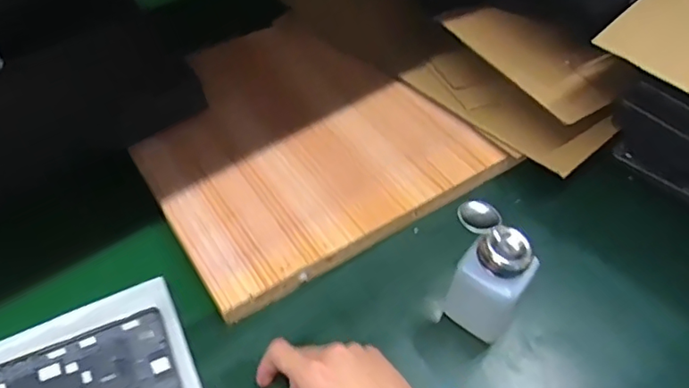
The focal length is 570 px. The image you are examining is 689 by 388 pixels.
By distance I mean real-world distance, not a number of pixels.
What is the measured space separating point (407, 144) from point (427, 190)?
0.070m

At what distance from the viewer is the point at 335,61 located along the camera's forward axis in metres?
0.707

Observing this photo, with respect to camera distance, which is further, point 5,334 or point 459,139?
point 459,139

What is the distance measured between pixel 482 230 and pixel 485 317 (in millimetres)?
83

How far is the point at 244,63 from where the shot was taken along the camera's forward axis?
0.689 metres

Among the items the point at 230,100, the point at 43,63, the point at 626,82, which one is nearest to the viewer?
the point at 626,82

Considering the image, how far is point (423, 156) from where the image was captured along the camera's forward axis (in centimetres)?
60.6

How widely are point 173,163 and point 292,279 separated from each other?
0.191 m

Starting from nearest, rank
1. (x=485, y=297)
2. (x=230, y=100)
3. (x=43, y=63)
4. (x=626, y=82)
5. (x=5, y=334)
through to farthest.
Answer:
(x=485, y=297), (x=5, y=334), (x=626, y=82), (x=230, y=100), (x=43, y=63)

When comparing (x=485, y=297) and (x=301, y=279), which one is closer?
(x=485, y=297)

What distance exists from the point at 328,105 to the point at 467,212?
0.878 feet

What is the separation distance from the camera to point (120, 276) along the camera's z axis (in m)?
0.543

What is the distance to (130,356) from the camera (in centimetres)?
47.9

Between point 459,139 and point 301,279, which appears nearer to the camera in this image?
point 301,279

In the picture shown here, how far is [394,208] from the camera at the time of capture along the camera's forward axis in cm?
55.5

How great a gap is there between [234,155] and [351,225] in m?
0.159

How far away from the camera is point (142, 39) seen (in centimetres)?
74.3

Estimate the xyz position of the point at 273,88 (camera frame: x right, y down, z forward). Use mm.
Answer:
(-84, -125, 670)

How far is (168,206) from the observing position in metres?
0.560

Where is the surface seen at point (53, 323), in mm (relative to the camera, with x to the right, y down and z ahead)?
(-259, 115, 502)

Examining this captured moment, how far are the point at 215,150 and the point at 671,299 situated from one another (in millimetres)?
474

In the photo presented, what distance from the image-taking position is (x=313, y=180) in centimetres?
58.4

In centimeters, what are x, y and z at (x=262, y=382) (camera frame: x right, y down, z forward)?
(-6.7, 15.3, 46.3)
